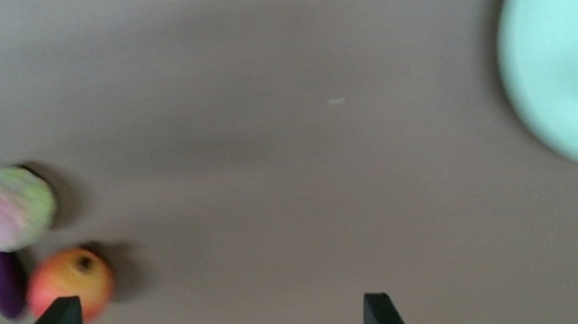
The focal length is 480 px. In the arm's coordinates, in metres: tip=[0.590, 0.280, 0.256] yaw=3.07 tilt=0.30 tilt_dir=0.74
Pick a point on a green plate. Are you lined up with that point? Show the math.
Green plate: at (573, 19)
Going straight down, the gripper lands at: (303, 101)
Offset right in the picture ≈ 0.198 m
Offset up in the picture ≈ 0.072 m
Picture right, in the arm's axes = (cos(yaw), sin(yaw)) = (cos(3.07), sin(3.07)) = (-0.997, 0.072)
Picture up, in the arm's axes = (-sin(yaw), cos(yaw)) = (-0.072, -0.997)
Move = offset right × picture right + offset up × picture up = 0.198 × (-0.997, 0.072) + 0.072 × (-0.072, -0.997) = (-0.203, -0.058) m
Target = tip + move = (0.590, 0.280) + (-0.203, -0.058) = (0.387, 0.222) m
Distance to move = √((-0.203)² + (-0.058)²) = 0.211 m
Lined up (within 0.02 m)? 0.211 ≥ 0.02, so no
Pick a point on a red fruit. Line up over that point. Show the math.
Red fruit: at (73, 273)
Going straight down, the gripper lands at: (303, 101)
Offset right in the picture ≈ -0.207 m
Offset up in the picture ≈ -0.161 m
Picture right, in the arm's axes = (cos(yaw), sin(yaw)) = (cos(3.07), sin(3.07)) = (-0.997, 0.072)
Picture up, in the arm's axes = (-sin(yaw), cos(yaw)) = (-0.072, -0.997)
Move = offset right × picture right + offset up × picture up = -0.207 × (-0.997, 0.072) + (-0.161) × (-0.072, -0.997) = (0.218, 0.146) m
Target = tip + move = (0.590, 0.280) + (0.218, 0.146) = (0.808, 0.426) m
Distance to move = √(0.218² + 0.146²) = 0.262 m
Already lined up (within 0.02 m)? 0.262 ≥ 0.02, so no
